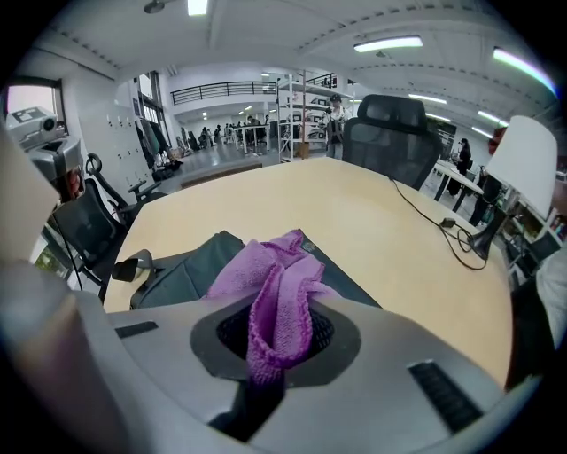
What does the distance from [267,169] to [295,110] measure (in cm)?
291.9

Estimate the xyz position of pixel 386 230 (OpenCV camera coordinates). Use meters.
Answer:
(0.236, 0.015, 0.254)

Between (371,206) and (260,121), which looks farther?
(260,121)

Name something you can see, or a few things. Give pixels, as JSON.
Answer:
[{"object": "cloth", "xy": [280, 293]}, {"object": "backpack", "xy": [191, 270]}]

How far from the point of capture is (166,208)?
0.37 metres

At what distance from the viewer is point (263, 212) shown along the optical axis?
321 mm

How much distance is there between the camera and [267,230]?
0.27 metres

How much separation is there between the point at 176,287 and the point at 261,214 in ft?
0.74

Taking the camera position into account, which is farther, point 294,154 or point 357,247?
point 294,154

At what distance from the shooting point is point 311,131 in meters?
2.89

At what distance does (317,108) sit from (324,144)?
93.8cm

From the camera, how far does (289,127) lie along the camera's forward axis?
259.1 cm

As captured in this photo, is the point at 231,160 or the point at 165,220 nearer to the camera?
the point at 165,220

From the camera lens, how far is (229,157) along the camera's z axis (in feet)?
11.08

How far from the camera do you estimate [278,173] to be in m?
0.54

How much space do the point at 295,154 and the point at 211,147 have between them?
301.4cm

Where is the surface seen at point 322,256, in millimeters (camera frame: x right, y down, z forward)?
(65, 52, 200)

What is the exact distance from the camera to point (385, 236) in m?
0.24
